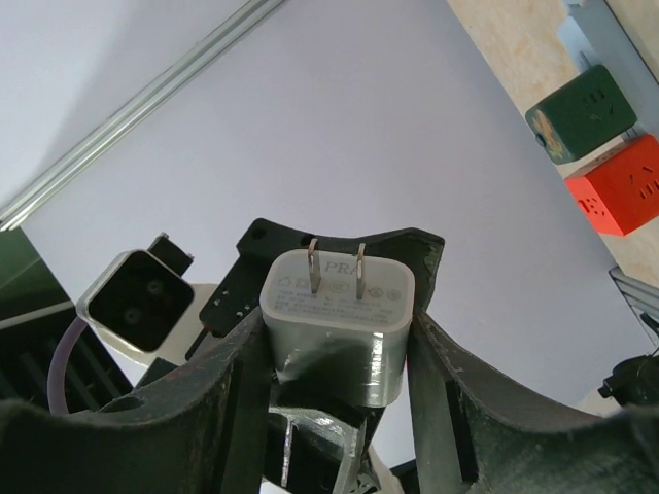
**Given pixel (7,385) and pixel (584,448), return the one closer to the camera.**
Looks like pixel (584,448).

**Given pixel (173,314) and pixel (417,193), return the one closer to the camera.**
Looks like pixel (173,314).

**Given pixel (589,144) and pixel (505,363), return the one closer to the camera.**
Looks like pixel (589,144).

**Based on this photo, what's the distance between pixel (584,448) and pixel (589,144)?**
Somewhere around 363 mm.

